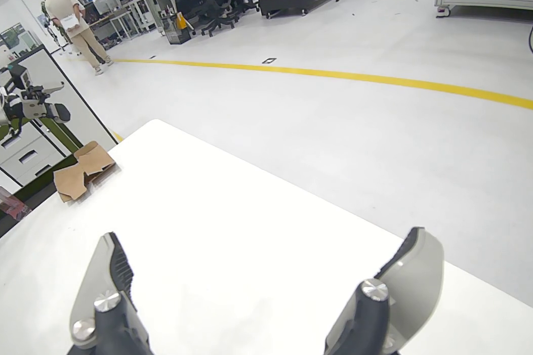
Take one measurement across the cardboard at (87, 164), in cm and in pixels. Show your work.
Real size ≈ 15.2 cm
Edge pixels: (58, 192), (104, 149)
Size in the image = √((104 − 58)² + (192 − 149)²) = 63 px
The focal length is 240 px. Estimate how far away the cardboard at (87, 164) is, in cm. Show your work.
Depth = focal length × real size ÷ size in the image = 240 × 15.2 ÷ 63 = 57.9 cm
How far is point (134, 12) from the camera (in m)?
3.64
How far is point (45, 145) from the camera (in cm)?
128.1
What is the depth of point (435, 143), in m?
1.15
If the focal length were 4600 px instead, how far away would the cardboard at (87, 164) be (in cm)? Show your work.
Depth = focal length × real size ÷ size in the image = 4600 × 15.2 ÷ 63 = 1109.8 cm
